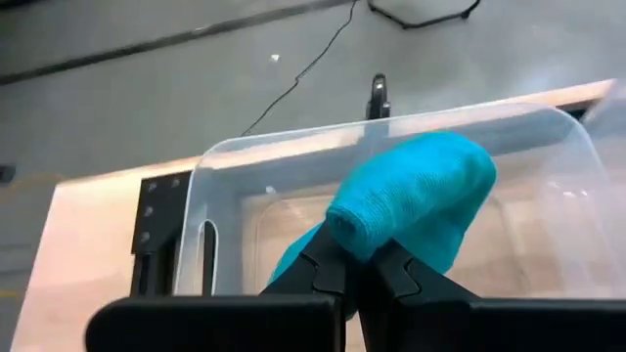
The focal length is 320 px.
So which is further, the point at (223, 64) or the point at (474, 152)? The point at (223, 64)
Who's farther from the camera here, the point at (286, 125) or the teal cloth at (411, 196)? The point at (286, 125)
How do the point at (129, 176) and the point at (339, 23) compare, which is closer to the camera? The point at (129, 176)
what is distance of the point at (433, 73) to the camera 1.26 metres
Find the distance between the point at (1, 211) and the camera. 1.36 metres
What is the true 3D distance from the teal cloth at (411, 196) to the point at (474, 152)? 0.04 metres
